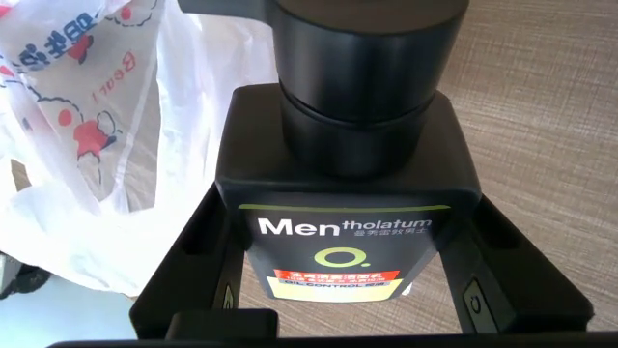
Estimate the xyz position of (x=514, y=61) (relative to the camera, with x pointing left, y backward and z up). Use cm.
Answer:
(-14.6, -22.4, 8.0)

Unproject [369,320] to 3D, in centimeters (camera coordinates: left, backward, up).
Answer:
(-4.7, -24.7, -11.6)

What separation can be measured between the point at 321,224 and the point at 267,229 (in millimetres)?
16

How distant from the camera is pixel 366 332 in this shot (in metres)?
0.241

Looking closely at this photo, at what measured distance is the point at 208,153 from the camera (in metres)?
0.187

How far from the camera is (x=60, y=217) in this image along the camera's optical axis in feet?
0.757

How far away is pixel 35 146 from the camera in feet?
0.867

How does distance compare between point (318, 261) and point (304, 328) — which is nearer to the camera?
point (318, 261)

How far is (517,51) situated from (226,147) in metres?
0.235

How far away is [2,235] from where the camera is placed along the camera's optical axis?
23.1cm

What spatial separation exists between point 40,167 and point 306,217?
0.279 meters

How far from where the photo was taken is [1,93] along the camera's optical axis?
272 millimetres

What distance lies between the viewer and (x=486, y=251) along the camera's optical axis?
3.19 inches

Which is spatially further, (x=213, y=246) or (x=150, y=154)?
(x=150, y=154)

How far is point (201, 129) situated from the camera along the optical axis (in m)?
0.178

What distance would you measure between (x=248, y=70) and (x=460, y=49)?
158 millimetres

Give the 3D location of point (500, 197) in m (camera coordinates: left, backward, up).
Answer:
(-0.135, -0.223, -0.017)

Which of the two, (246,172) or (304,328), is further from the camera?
(304,328)

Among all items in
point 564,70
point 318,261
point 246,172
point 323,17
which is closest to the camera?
point 323,17

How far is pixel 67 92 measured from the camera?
33.3cm

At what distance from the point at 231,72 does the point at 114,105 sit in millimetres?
210

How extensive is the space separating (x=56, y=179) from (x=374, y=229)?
276 mm

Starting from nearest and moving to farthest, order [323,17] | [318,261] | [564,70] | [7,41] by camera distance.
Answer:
[323,17], [318,261], [564,70], [7,41]
